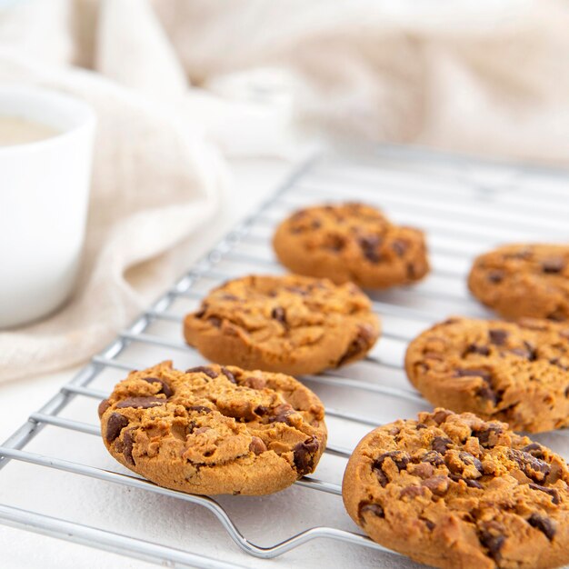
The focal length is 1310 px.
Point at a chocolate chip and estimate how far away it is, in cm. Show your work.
Location: (141, 403)
Edges: (116, 404), (165, 401)
Apparent size = √((165 - 116)² + (404 - 401)²) = 49 px
Real size ≈ 1.4 cm
Depth = focal length · real size / apparent size = 1310 · 1.4 / 49 = 37.4 cm
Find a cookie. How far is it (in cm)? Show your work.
Location: (214, 429)
Edges: (101, 420), (324, 436)
Apparent size = √((324 - 101)² + (436 - 420)²) = 224 px
Real size ≈ 6.3 cm
Depth = focal length · real size / apparent size = 1310 · 6.3 / 224 = 36.8 cm
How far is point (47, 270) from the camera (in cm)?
45.3
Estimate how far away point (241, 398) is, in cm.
37.6
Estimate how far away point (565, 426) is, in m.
0.400
